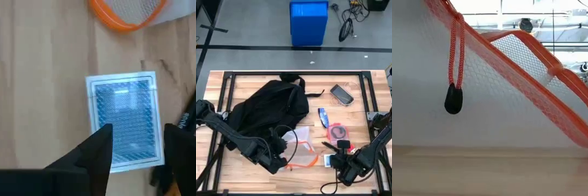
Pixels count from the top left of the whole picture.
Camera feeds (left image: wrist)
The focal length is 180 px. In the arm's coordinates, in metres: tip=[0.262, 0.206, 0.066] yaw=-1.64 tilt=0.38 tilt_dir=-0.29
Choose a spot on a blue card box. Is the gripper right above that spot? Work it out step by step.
Blue card box: at (125, 117)
Going straight down, the gripper lands at: (127, 119)
Gap right in the picture ≈ -0.002 m
Gap up in the picture ≈ 0.002 m
Picture right, in the arm's axes = (cos(yaw), sin(yaw)) = (cos(-1.64), sin(-1.64)) = (-0.069, -0.998)
Picture up, in the arm's axes = (-sin(yaw), cos(yaw)) = (0.998, -0.069)
Move = gap right × picture right + gap up × picture up = -0.002 × (-0.069, -0.998) + 0.002 × (0.998, -0.069) = (0.002, 0.002) m
Target = tip + move = (0.262, 0.206) + (0.002, 0.002) = (0.264, 0.208) m
Length of the move = √(0.002² + 0.002²) = 0.003 m
Lined up (within 0.02 m)? 0.003 < 0.02, so yes
